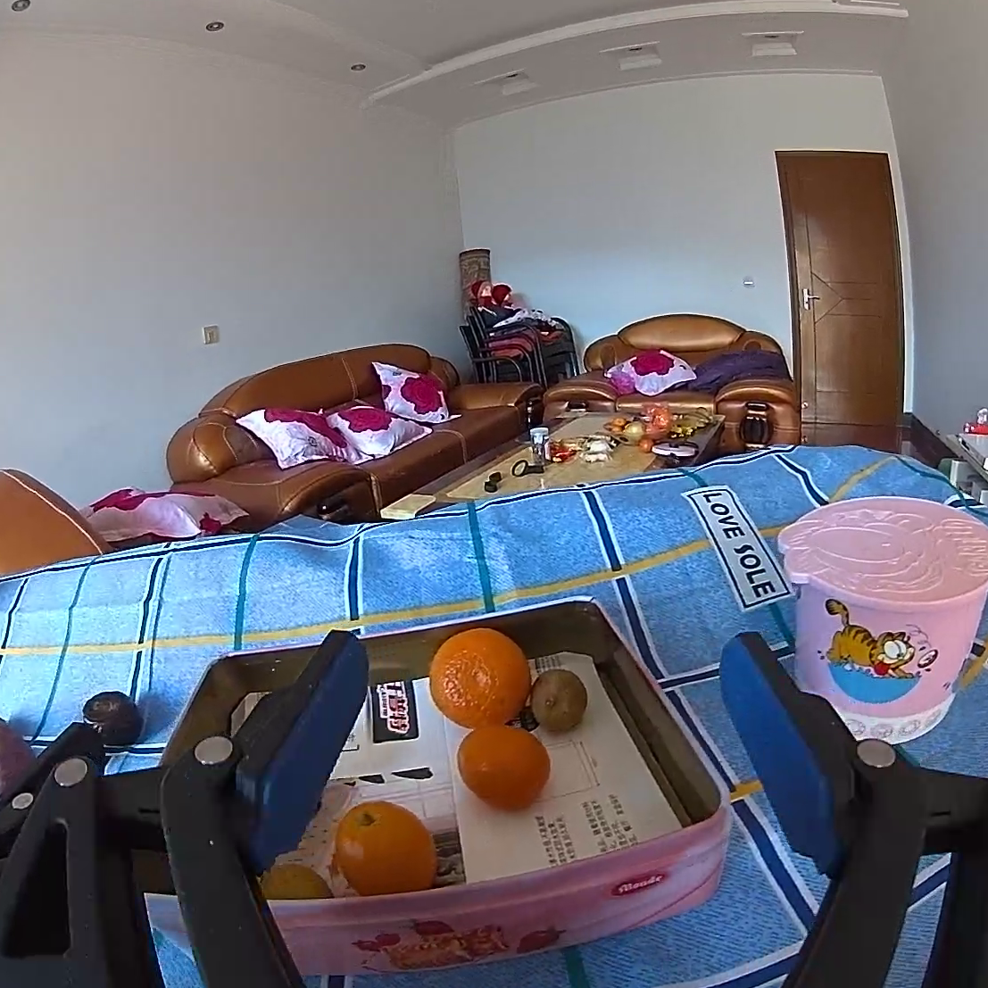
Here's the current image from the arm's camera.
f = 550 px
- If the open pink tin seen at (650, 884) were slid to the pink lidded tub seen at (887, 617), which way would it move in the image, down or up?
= up
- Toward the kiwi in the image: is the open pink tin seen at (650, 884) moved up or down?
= up
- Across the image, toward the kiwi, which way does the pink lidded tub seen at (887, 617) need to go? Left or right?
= left
